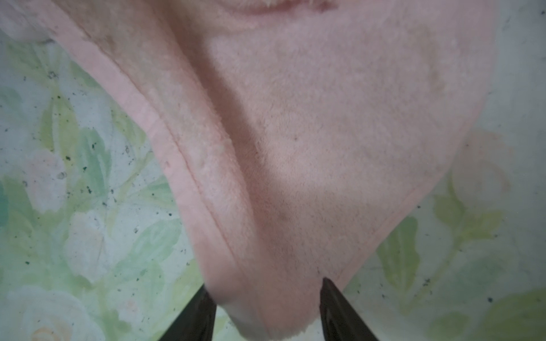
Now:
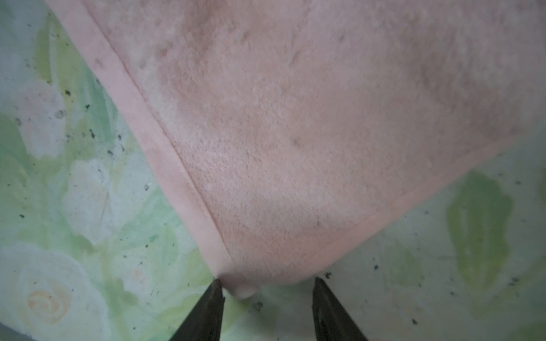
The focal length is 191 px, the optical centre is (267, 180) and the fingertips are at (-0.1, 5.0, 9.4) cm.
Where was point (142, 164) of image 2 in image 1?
[131, 211]
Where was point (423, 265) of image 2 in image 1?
[359, 275]
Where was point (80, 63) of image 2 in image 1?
[79, 134]
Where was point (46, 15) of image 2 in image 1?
[50, 99]
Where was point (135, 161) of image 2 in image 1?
[125, 209]
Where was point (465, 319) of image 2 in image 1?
[396, 316]
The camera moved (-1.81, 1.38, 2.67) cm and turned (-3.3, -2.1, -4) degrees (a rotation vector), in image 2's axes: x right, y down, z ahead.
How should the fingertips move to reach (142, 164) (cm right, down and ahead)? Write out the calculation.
Match in image 1: (131, 211)
Lens distortion: small, but non-square pixels can throw off triangulation
Depth by eye ≈ 10.2 cm
Right of the camera = (x - centre x) × depth / focal length = (142 - 267) × 10.2 / 191 = -6.7 cm
Down from the camera = (y - centre y) × depth / focal length = (164 - 180) × 10.2 / 191 = -0.9 cm
Offset = (right, down, depth) - fingertips = (-6.7, -0.9, 10.2) - (-0.1, 5.0, 9.4) = (-6.6, -5.9, 0.8) cm
Between the fingers? no
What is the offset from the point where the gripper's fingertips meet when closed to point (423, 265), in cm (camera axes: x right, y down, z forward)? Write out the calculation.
Match in image 1: (359, 275)
Lens distortion: small
Corrected for the turn = (359, 275) rotated by (3.3, 2.1, 4) degrees = (359, 269)
Shift in x = 359 - 423 = -64 px
Pixels from centre = 359 - 267 = 92 px
Depth = (focal length × move right - pixels from centre × move ahead) / shift = (191 × (-1.81) - 92 × 2.67) / (-64) = (-345.71 - 245.64) / (-64) = -591.35 / (-64) = 9.2 cm
Right of the camera ≈ 7.6 cm
Down from the camera ≈ 3.9 cm
Offset = (right, down, depth) - fingertips = (7.6, 3.9, 9.2) - (-0.1, 5.0, 9.4) = (7.7, -1.1, -0.2) cm
Between the fingers? no
